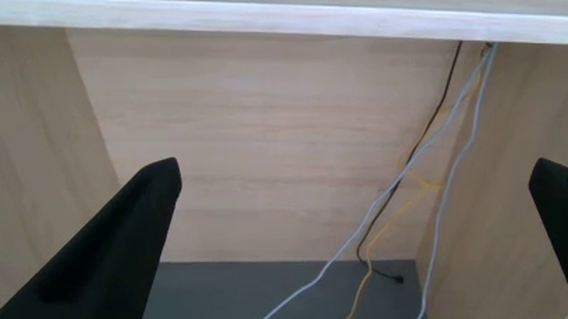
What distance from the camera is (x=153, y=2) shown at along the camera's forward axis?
260 mm

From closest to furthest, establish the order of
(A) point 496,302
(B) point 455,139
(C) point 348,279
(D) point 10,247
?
(D) point 10,247 < (A) point 496,302 < (B) point 455,139 < (C) point 348,279

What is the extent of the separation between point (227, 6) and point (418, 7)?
4.17 inches

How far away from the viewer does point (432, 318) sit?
1073mm

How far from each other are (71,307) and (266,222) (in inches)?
41.63

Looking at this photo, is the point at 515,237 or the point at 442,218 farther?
the point at 442,218

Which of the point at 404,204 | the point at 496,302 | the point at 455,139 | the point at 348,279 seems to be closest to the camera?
the point at 496,302

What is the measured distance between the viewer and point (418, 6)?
0.263m

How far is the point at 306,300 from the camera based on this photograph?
3.803ft

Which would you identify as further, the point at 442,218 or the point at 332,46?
the point at 442,218

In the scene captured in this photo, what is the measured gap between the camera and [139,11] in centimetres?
26.2

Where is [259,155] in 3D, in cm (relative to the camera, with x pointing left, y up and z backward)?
(4.8, 0.6, -99.1)

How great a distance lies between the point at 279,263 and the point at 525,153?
73.2 cm

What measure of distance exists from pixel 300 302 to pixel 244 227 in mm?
240

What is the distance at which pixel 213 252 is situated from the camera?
3.989ft

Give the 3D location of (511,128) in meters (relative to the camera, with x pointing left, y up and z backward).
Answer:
(-0.371, 0.050, -0.723)

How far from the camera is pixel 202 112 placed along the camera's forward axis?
924 millimetres

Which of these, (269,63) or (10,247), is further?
(269,63)

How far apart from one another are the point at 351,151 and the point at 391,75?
19.3cm

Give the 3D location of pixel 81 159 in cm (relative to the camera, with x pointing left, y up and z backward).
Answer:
(36.1, -0.2, -86.9)

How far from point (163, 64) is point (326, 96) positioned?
11.83 inches

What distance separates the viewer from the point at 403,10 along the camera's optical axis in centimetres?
25.7

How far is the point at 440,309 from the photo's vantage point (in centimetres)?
102.1
